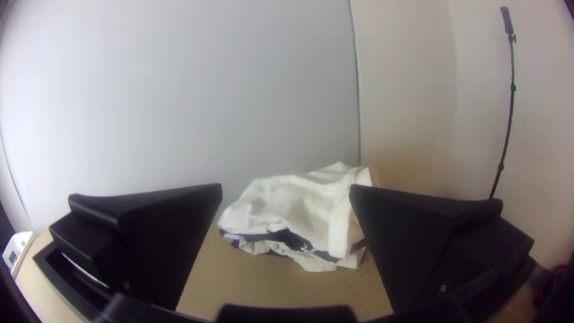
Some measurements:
Now find how far point (x=302, y=128) is from point (x=369, y=24). Report lengths in mm. No need to be exact. Leave out the unit.
Answer:
470
What is the depth value of point (x=302, y=128), in mm? No need to be exact. Leave out the unit.
Answer:
719
Quick one: depth of point (x=369, y=177), in mm? No need to be exact. Leave out the unit.
Answer:
288
Based on this photo, what's the distance between point (x=428, y=53) and point (x=399, y=9), in mm? No need to be exact. Leave out the unit.
Answer:
179
